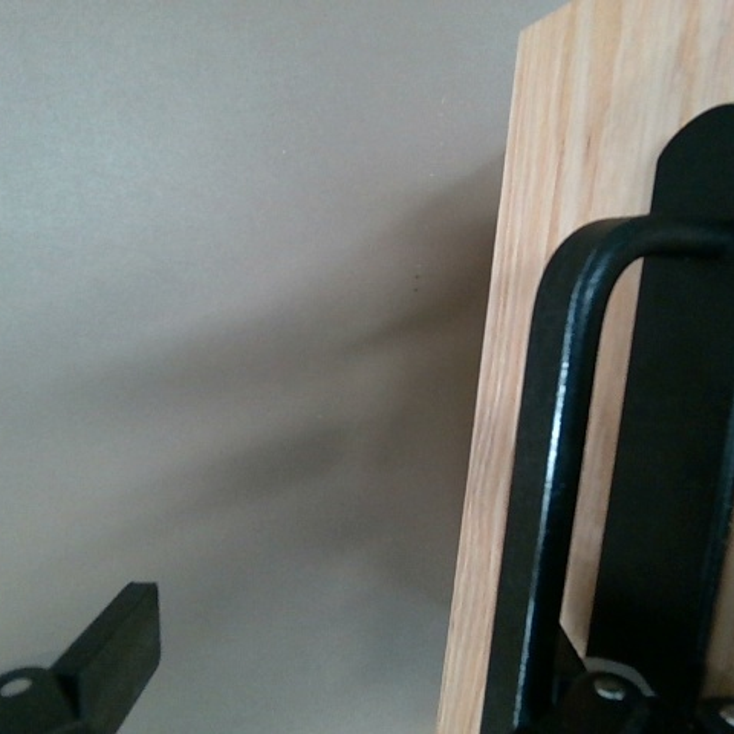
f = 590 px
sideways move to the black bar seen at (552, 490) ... right 4.2 centimeters
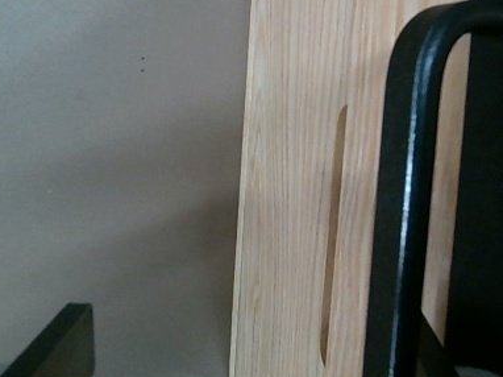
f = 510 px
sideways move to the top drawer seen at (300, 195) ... right 2.5 centimeters
